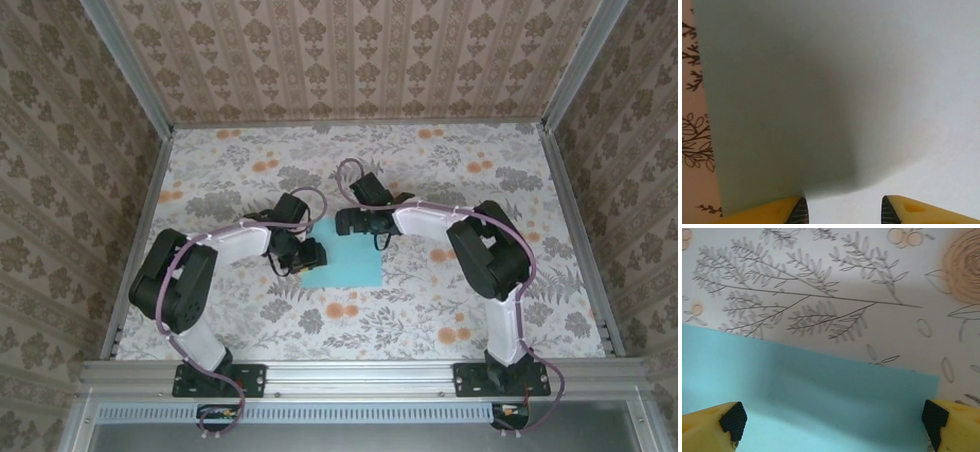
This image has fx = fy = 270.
the sheet at <877, 69> lateral side vs the fingertips ... right
the sheet at <877, 69> forward distance from tips along the gripper's pointing direction ... 1.4 cm
